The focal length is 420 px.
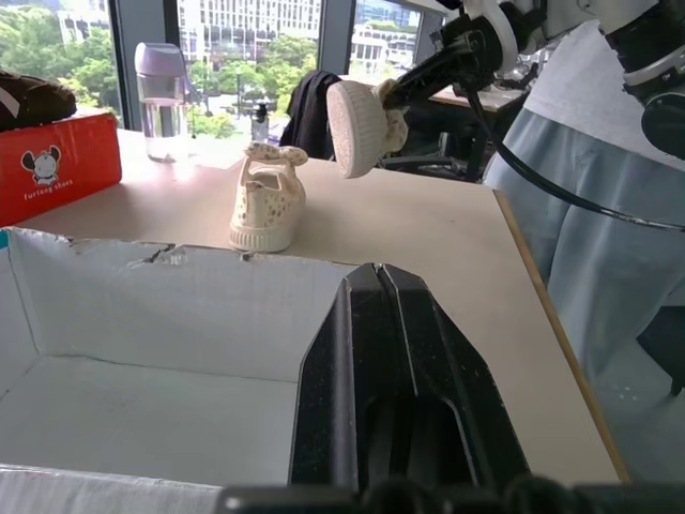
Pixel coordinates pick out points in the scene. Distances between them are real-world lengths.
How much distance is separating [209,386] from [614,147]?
713 millimetres

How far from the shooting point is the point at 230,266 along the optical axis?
220mm

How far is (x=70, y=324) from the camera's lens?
0.794 ft

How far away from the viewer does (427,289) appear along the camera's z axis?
0.253 feet

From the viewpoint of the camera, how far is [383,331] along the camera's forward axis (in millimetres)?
67

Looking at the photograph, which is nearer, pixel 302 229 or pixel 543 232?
pixel 302 229

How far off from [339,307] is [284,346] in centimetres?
17.5

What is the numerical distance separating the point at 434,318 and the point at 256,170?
37.2 cm

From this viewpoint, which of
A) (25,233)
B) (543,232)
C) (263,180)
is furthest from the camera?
(543,232)

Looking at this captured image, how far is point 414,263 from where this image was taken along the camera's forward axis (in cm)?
41.7

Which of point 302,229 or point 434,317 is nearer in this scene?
point 434,317

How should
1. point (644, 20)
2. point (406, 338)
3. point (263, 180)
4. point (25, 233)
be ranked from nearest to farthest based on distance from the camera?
point (406, 338) < point (25, 233) < point (644, 20) < point (263, 180)

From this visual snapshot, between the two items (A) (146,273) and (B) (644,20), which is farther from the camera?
(B) (644,20)

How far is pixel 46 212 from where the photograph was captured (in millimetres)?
432

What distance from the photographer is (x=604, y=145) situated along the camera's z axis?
2.232 ft

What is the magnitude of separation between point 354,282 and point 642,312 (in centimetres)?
81.0

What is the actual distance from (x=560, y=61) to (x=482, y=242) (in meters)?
0.444

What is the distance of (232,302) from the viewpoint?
0.753 feet

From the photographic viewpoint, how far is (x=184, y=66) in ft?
1.968

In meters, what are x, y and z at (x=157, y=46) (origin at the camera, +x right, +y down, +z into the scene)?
(-0.248, -0.291, 0.571)

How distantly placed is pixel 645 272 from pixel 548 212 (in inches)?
7.06

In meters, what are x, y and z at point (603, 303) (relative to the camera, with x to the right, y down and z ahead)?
(0.452, 0.076, 0.721)

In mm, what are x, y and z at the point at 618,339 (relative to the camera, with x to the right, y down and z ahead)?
(488, 141, 735)
